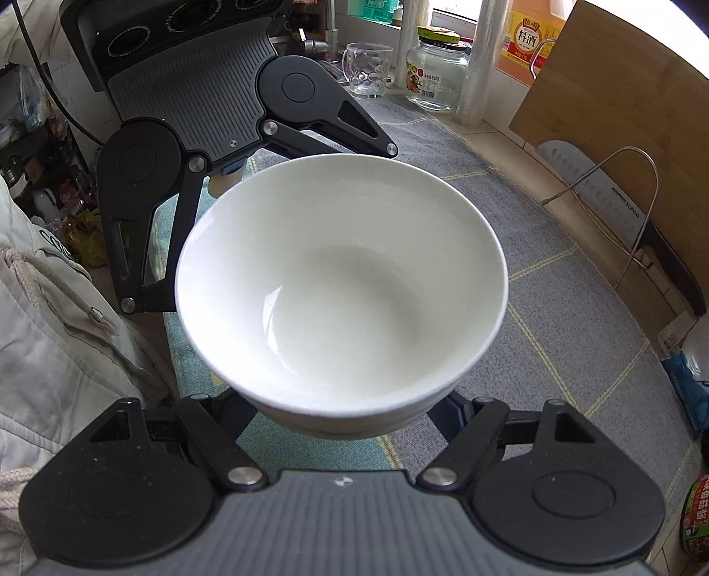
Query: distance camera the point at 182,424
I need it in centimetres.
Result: Around 7.9 centimetres.
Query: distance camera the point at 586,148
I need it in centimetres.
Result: Around 28.9 centimetres.
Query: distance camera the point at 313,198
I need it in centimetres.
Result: Around 13.4 centimetres.
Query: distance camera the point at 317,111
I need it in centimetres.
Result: Around 14.8 centimetres.
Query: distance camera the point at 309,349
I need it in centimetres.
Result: Around 12.9 centimetres.
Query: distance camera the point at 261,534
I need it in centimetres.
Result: Around 4.0 centimetres.
